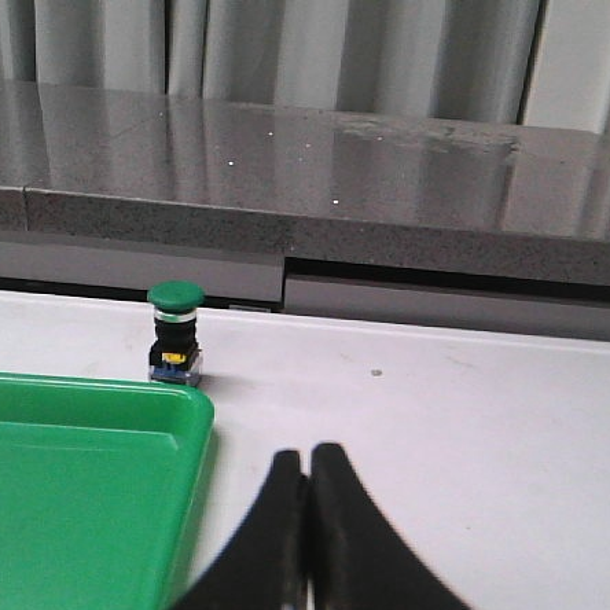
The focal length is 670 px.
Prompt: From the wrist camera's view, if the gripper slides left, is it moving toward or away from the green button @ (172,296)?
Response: toward

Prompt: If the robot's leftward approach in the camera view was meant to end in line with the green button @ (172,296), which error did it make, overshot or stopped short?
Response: stopped short

